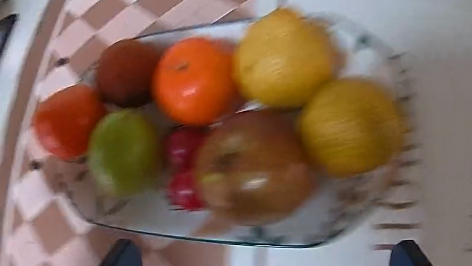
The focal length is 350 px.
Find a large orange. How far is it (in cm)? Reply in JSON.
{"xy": [193, 89], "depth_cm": 20.8}
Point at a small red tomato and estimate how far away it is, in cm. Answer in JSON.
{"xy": [181, 189], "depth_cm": 21.1}
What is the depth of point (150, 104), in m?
0.250
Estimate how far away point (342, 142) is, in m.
0.167
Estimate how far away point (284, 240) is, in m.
0.192
